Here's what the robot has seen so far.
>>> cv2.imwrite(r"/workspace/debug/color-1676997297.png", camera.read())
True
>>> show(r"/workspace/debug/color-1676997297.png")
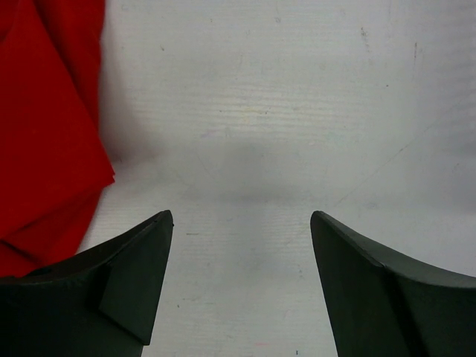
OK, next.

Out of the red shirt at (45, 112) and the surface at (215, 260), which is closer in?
red shirt at (45, 112)
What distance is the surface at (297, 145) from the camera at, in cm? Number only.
23.1
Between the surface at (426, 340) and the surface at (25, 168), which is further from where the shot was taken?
surface at (25, 168)
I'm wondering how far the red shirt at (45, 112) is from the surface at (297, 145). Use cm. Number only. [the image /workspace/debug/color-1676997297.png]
17.6
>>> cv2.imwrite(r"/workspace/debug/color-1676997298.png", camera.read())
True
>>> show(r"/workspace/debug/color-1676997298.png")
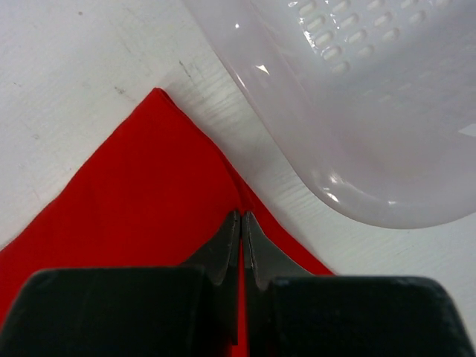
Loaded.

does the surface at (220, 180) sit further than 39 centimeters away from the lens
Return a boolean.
false
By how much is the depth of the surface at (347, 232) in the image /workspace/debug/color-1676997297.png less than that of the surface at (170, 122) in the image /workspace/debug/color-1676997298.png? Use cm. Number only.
6.6
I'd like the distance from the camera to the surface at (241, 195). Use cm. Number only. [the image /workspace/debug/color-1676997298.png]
18.5
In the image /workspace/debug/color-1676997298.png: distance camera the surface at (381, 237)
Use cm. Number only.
19.7
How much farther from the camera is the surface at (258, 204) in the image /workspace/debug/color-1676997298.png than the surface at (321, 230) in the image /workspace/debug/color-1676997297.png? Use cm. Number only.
6.0
